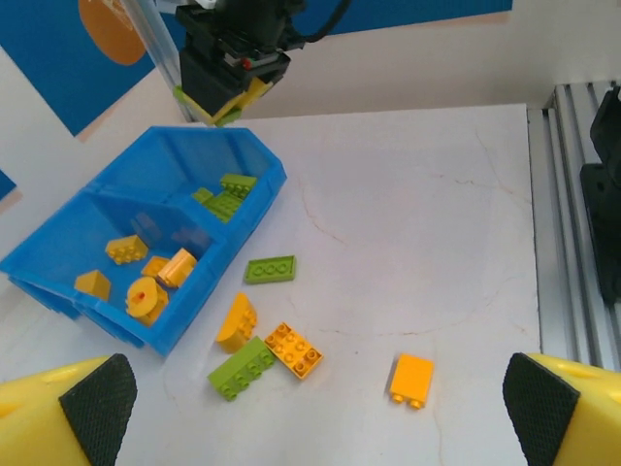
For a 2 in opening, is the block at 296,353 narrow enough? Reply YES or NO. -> YES
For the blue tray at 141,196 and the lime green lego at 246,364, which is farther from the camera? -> the blue tray
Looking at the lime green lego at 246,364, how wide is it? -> 1.3 in
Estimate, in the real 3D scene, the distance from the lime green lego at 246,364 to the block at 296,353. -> 2.0 in
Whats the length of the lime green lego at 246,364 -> 2.5 in
